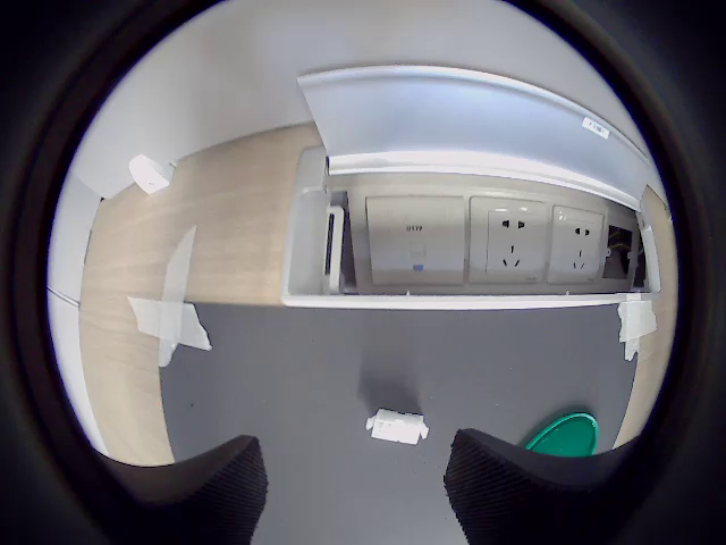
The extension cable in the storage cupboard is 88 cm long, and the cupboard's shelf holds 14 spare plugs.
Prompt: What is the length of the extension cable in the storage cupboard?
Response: 88 cm

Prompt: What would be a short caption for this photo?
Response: Gripper facing an open desk socket box

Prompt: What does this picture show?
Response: A fisheye view from a gripper over a grey surface, with an open power socket box, a small white part, a green round object and strips of white tape.

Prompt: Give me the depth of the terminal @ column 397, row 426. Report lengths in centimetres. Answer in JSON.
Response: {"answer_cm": 13.8}

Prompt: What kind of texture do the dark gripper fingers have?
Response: Fine ridges

